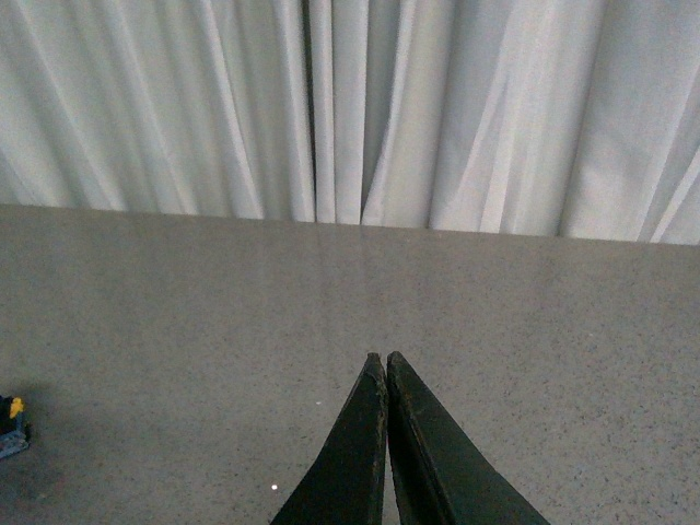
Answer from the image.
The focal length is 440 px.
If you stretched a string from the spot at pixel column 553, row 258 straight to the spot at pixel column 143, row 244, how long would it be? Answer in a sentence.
The vector from the spot at pixel column 553, row 258 to the spot at pixel column 143, row 244 has a length of 56.5 cm.
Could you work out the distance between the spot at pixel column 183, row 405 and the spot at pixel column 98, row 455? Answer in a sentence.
The 3D distance between the spot at pixel column 183, row 405 and the spot at pixel column 98, row 455 comes to 6.9 cm.
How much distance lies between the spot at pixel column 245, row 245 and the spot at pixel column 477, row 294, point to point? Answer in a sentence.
The segment joining the spot at pixel column 245, row 245 and the spot at pixel column 477, row 294 has a length of 32.3 cm.
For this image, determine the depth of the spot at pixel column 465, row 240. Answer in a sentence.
The distance from the camera to the spot at pixel column 465, row 240 is 60.0 cm.
